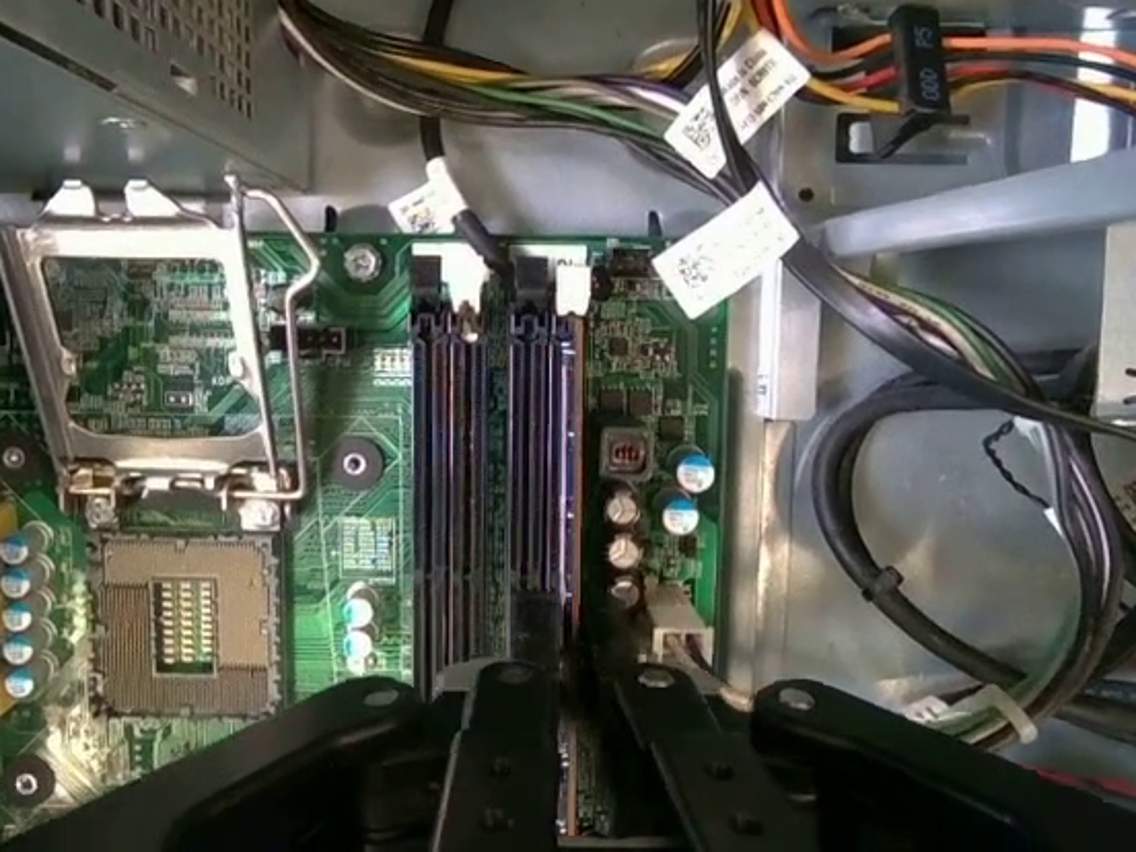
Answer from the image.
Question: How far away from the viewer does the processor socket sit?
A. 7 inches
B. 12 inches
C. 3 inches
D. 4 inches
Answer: A

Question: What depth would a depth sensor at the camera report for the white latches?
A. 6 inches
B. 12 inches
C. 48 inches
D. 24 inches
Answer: A

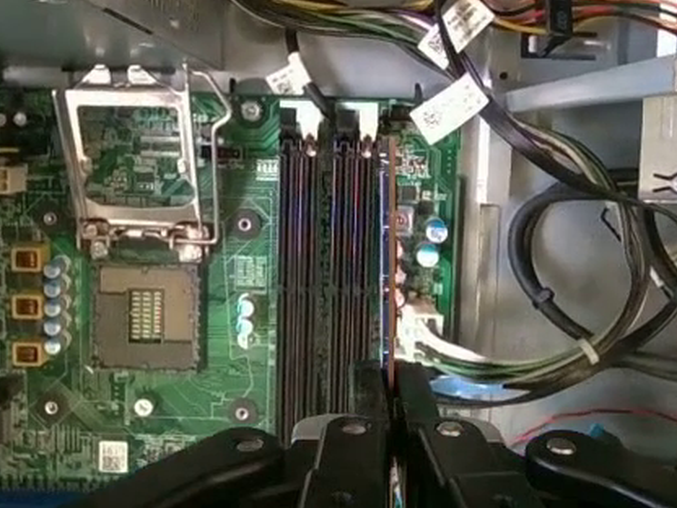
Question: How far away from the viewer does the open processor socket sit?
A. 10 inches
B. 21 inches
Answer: A

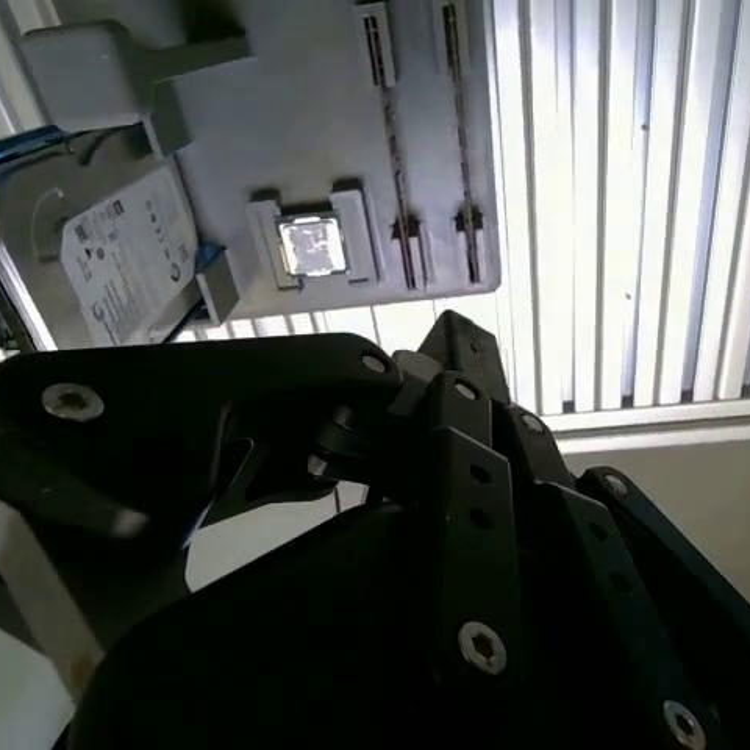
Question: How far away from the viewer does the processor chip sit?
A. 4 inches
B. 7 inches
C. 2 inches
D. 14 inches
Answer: D

